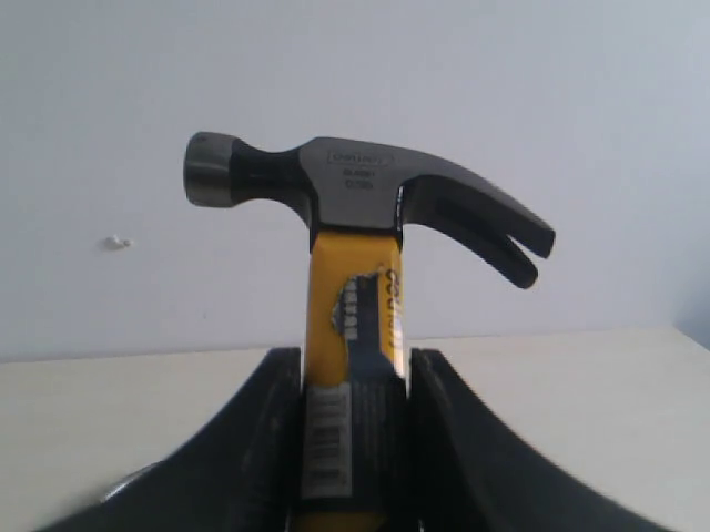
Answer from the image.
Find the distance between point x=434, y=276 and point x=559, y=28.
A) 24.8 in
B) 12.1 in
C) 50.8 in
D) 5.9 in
B
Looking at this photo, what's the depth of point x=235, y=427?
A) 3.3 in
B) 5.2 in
A
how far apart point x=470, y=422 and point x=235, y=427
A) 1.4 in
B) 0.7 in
A
